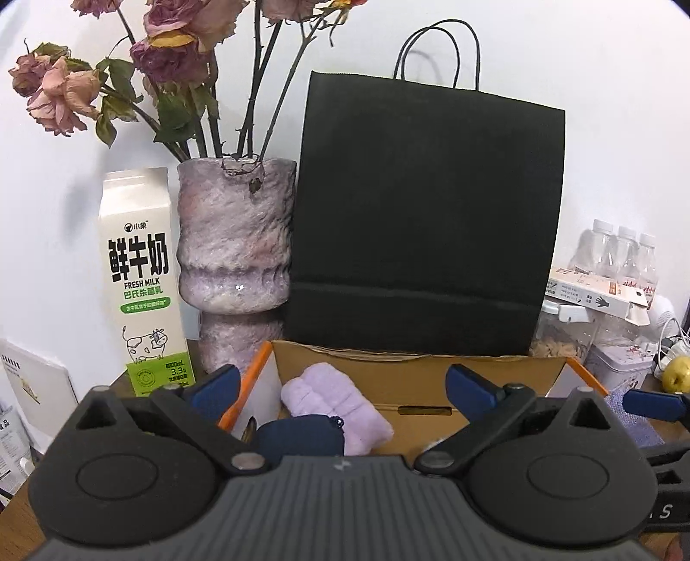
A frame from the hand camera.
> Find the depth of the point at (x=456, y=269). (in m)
Around 0.285 metres.
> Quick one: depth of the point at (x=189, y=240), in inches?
Around 11.0 inches.
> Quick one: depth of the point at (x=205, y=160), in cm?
Around 24.9 centimetres.
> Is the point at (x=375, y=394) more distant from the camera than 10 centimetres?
Yes.
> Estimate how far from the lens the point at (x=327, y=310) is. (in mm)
Around 302 millimetres.
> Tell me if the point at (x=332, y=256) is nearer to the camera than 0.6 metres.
Yes.
